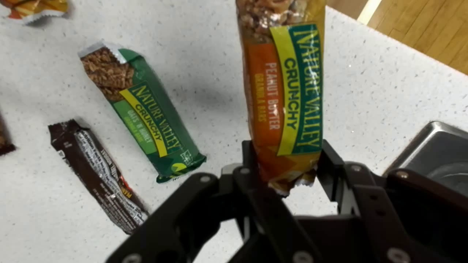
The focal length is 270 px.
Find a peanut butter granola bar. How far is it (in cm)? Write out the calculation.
Location: (283, 95)
Opposite edges: (246, 98), (322, 98)
Apparent size = 322 - 246 = 76 px
True size: about 3.8 cm
Depth = focal length * true size / apparent size = 270 * 3.8 / 76 = 13.5 cm
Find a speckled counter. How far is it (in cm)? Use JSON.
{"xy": [197, 40], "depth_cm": 21.9}
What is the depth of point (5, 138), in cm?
25.1
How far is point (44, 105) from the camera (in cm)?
24.4
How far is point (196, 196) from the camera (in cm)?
10.7
